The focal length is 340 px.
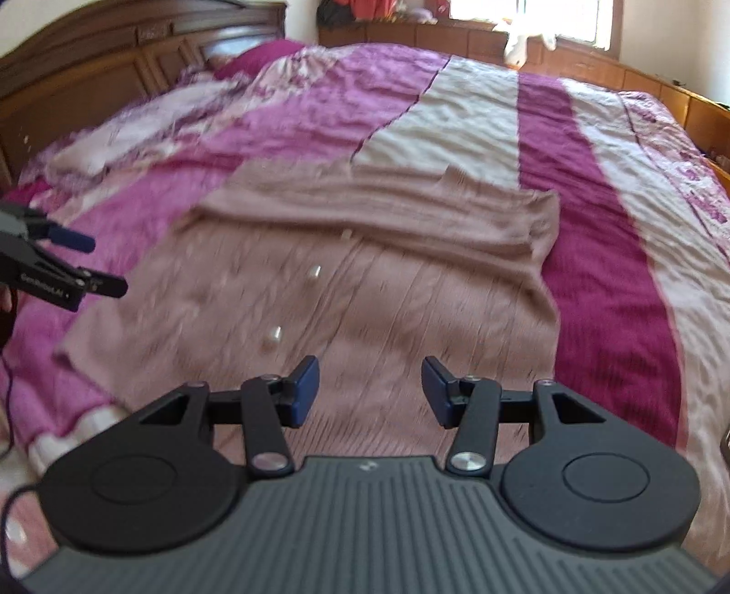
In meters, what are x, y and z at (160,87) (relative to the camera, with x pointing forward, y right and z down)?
(1.066, -0.897, -0.836)

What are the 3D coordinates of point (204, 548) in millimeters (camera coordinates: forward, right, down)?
(33, -24, 38)

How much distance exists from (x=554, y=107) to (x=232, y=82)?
1114 millimetres

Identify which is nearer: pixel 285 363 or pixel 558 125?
pixel 285 363

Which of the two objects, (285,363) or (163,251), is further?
(163,251)

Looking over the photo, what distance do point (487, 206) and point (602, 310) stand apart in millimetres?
196

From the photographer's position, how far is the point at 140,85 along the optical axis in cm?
97.1

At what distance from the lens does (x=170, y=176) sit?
0.558 m

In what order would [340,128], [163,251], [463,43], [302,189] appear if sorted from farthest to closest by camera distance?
[463,43], [340,128], [302,189], [163,251]

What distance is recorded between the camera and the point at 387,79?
1.016m

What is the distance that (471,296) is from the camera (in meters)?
0.287

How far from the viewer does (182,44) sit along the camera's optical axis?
111.7 cm

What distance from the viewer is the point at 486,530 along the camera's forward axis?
3.8cm

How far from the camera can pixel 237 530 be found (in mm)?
38

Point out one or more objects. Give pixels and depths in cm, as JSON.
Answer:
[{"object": "dusty-pink ribbed knit cardigan", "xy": [365, 273], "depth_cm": 30.9}, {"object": "magenta-and-cream striped bedspread", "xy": [593, 205], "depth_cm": 41.0}]

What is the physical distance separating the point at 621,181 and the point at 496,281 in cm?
44.2

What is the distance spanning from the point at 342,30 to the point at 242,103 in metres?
1.799

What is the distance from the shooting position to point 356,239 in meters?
0.347
